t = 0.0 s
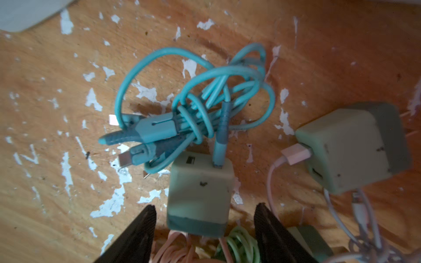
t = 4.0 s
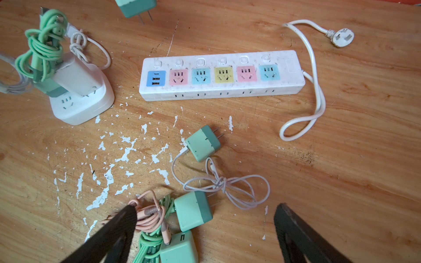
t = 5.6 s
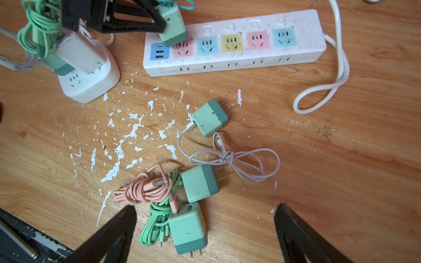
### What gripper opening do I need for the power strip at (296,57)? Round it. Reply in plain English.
8 centimetres or so.

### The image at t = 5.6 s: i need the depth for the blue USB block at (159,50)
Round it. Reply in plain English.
Approximately 26 centimetres.

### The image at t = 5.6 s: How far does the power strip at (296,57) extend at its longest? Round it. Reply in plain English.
That's around 30 centimetres.

